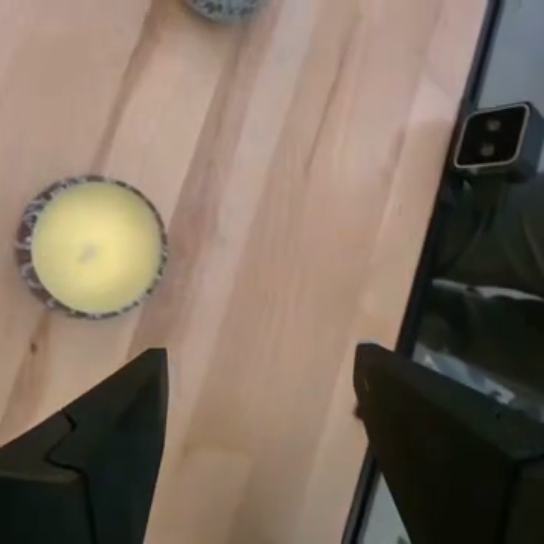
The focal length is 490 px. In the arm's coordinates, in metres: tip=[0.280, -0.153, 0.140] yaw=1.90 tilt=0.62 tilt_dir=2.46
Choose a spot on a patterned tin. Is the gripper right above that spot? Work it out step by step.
Patterned tin: pixel (91, 247)
Going straight down, the gripper lands at: (97, 315)
Offset right in the image: about -0.002 m
Offset up in the image: about 0.029 m
Image right, in the arm's axes = (cos(yaw), sin(yaw)) = (cos(1.90), sin(1.90)) = (-0.323, 0.946)
Image up, in the arm's axes = (-sin(yaw), cos(yaw)) = (-0.946, -0.323)
Move = offset right * image right + offset up * image up = -0.002 * (-0.323, 0.946) + 0.029 * (-0.946, -0.323) = (-0.027, -0.011) m
Target = tip + move = (0.280, -0.153) + (-0.027, -0.011) = (0.253, -0.164) m
Distance to move = sqrt((-0.027)^2 + (-0.011)^2) = 0.029 m
Lined up (within 0.02 m)? 0.029 >= 0.02, so no
